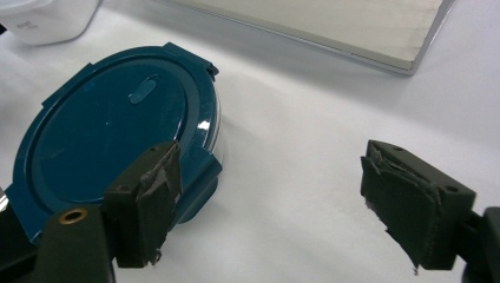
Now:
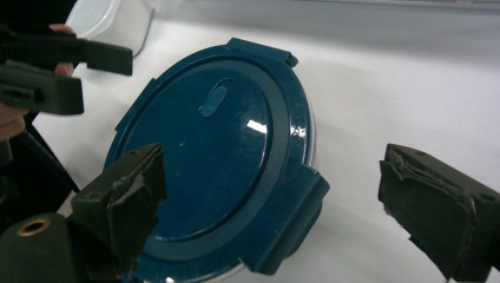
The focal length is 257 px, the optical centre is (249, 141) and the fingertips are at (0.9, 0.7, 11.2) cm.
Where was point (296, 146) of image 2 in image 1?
[200, 134]
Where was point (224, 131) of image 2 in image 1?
[147, 117]
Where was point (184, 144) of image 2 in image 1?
[110, 123]
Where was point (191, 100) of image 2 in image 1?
[123, 88]
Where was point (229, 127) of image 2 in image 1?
[151, 114]
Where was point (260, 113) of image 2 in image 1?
[178, 106]
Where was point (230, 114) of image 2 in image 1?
[154, 104]
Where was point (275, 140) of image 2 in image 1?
[186, 129]
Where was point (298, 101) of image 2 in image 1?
[209, 101]
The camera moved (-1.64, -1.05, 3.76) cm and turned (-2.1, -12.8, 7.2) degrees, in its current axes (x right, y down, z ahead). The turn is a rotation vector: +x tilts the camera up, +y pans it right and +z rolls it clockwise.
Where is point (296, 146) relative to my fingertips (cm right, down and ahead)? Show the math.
In image 1: (200, 134)
Lens distortion: small
With the camera's turn undone = (200, 134) rotated by (2.1, 12.8, -7.2) degrees = (257, 127)
Parallax in x = 257 - 296 = -39 px
Pixels from centre = 257 - 249 = 8 px
Depth = (focal length * move right - pixels from centre * move ahead) / parallax = (257 * (-1.64) - 8 * 3.76) / (-39) = (-421.48 - 30.08) / (-39) = -451.56 / (-39) = 11.6 cm
Right of the camera = (x - centre x) * depth / focal length = (296 - 249) * 11.6 / 257 = 2.1 cm
Down from the camera = (y - centre y) * depth / focal length = (146 - 141) * 11.6 / 257 = 0.2 cm
From the fingertips = (right, down, depth) - fingertips = (2.1, 0.2, 11.6) - (0.9, 0.7, 11.2) = (1.2, -0.5, 0.4) cm
Between the fingers? yes
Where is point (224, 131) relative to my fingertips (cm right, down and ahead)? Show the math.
In image 1: (147, 117)
Lens distortion: small
With the camera's turn undone = (147, 117) rotated by (2.1, 12.8, -7.2) degrees = (206, 118)
Parallax in x = 206 - 224 = -18 px
Pixels from centre = 206 - 249 = -43 px
Depth = (focal length * move right - pixels from centre * move ahead) / parallax = (257 * (-1.64) - (-43) * 3.76) / (-18) = (-421.48 - (-161.68)) / (-18) = -259.8 / (-18) = 14.4 cm
Right of the camera = (x - centre x) * depth / focal length = (224 - 249) * 14.4 / 257 = -1.4 cm
Down from the camera = (y - centre y) * depth / focal length = (131 - 141) * 14.4 / 257 = -0.6 cm
From the fingertips = (right, down, depth) - fingertips = (-1.4, -0.6, 14.4) - (0.9, 0.7, 11.2) = (-2.3, -1.3, 3.2) cm
Between the fingers? no
